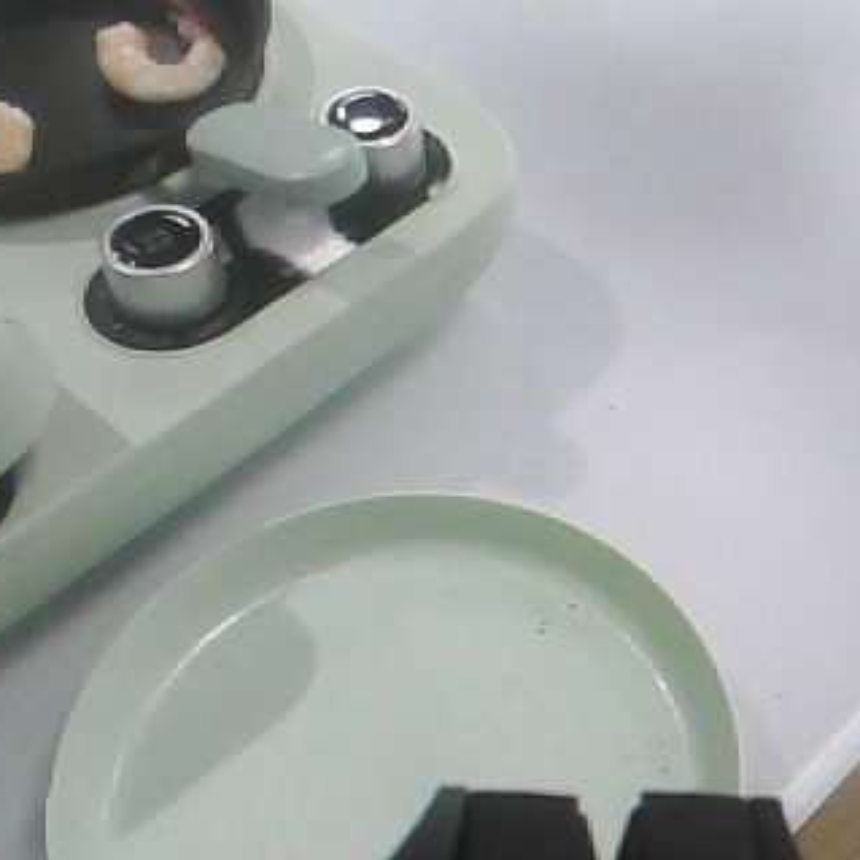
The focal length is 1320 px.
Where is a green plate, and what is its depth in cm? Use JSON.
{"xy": [389, 648], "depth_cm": 39.8}
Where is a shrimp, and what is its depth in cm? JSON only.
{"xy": [133, 68], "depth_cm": 46.1}
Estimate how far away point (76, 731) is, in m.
0.360
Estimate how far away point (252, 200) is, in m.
0.422
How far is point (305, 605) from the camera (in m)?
0.405
